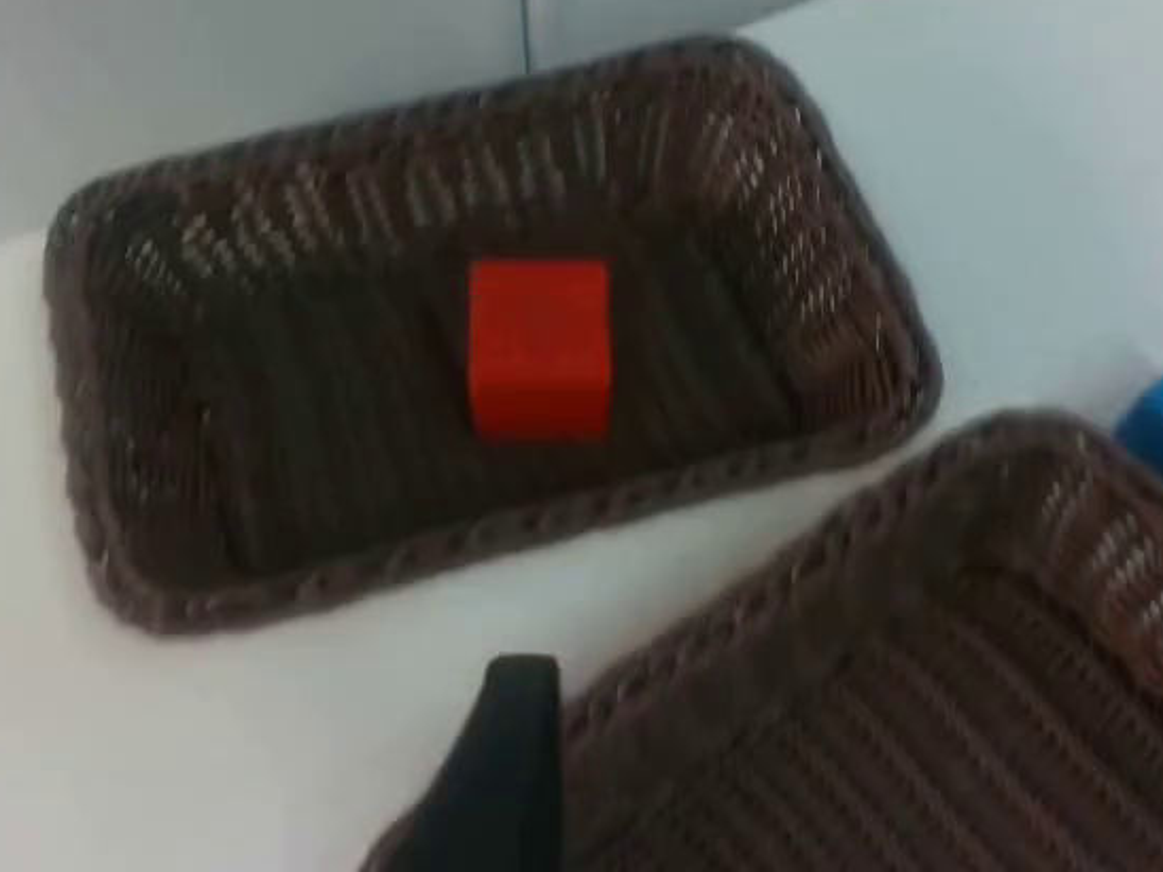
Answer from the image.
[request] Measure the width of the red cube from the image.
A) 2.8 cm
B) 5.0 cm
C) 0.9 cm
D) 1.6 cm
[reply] B
